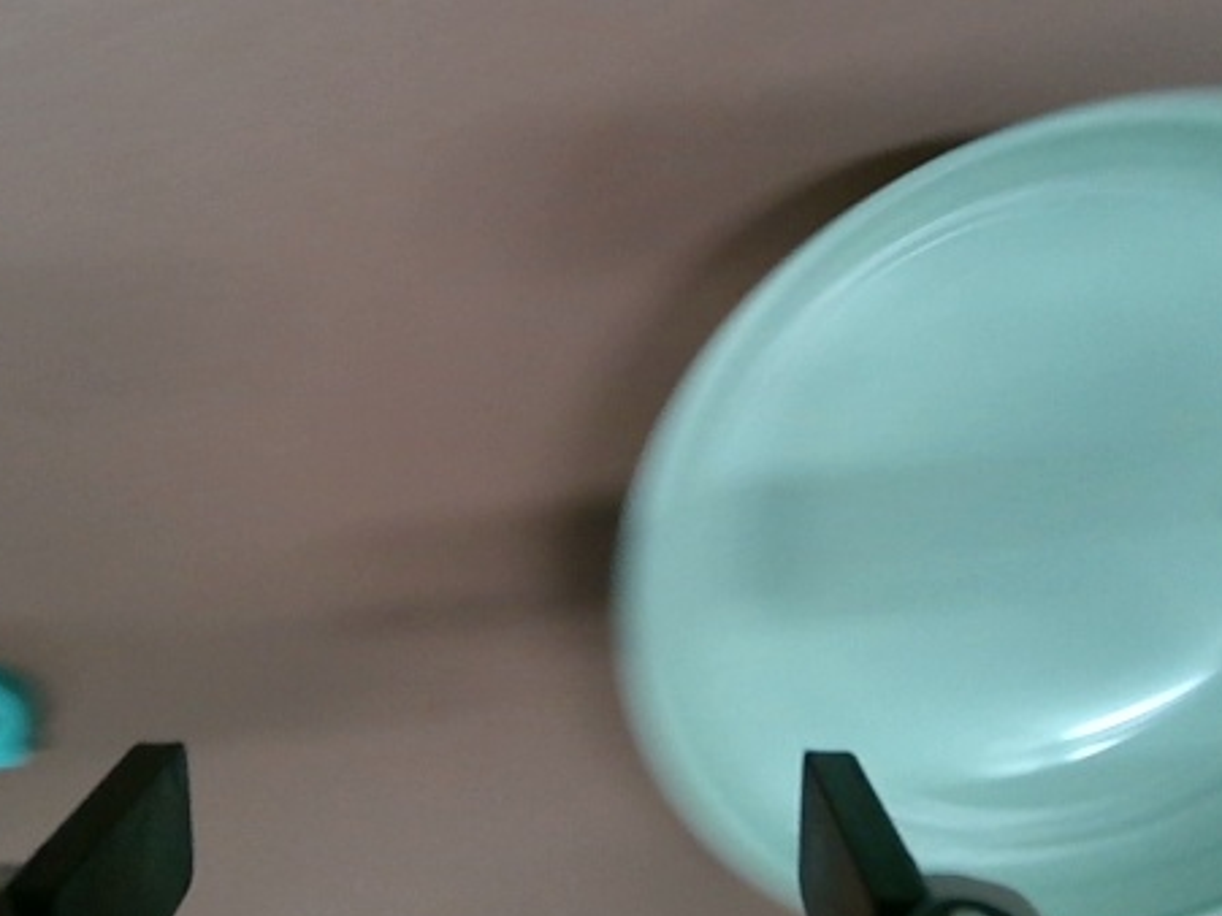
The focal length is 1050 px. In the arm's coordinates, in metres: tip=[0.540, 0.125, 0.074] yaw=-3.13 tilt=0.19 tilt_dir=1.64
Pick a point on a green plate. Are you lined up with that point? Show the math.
Green plate: pixel (1052, 524)
Spot straight below the gripper: (518, 551)
Error right in the picture ≈ 0.121 m
Error up in the picture ≈ 0.006 m
Picture right, in the arm's axes = (cos(yaw), sin(yaw)) = (cos(-3.13), sin(-3.13)) = (-1.000, -0.012)
Picture up, in the arm's axes = (-sin(yaw), cos(yaw)) = (0.012, -1.000)
Move = error right × picture right + error up × picture up = 0.121 × (-1.000, -0.012) + 0.006 × (0.012, -1.000) = (-0.121, -0.007) m
Goal = tip + move = (0.540, 0.125) + (-0.121, -0.007) = (0.419, 0.118) m
Distance to move = √((-0.121)² + (-0.007)²) = 0.121 m
Lined up (within 0.02 m)? 0.121 ≥ 0.02, so no
